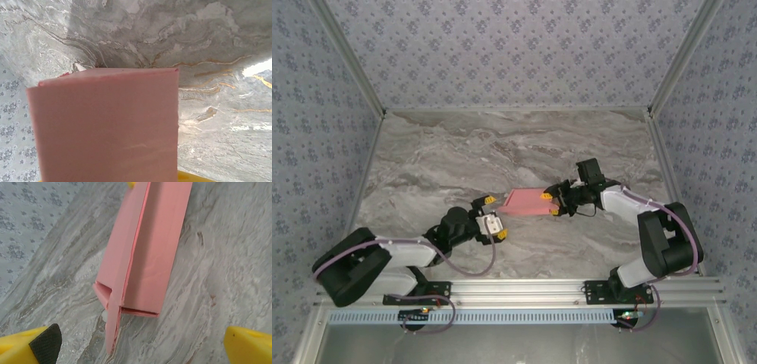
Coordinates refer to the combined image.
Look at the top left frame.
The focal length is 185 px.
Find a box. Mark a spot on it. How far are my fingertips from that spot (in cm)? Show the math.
Where the fingertips would meet: at (123, 176), depth ≈ 9.3 cm
Box: at (106, 140), depth ≈ 5.4 cm
Forward = object depth - fingertip depth = 5.4 - 9.3 = -3.9 cm
Right of the fingertips ≈ -0.5 cm
Down from the fingertips ≈ -2.6 cm
Distance = sqrt(forward^2 + right^2 + down^2) = sqrt((-3.9)^2 + (-0.5)^2 + (-2.6)^2) = 4.7 cm
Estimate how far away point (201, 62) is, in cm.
10.2
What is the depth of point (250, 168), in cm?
14.4
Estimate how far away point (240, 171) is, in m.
0.157
